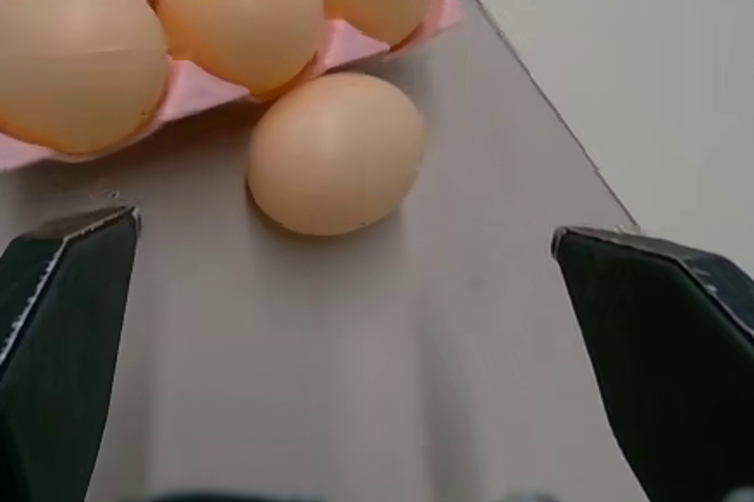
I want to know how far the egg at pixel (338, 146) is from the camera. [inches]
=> ~6.0 inches
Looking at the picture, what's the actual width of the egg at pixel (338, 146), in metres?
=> ~0.043 metres
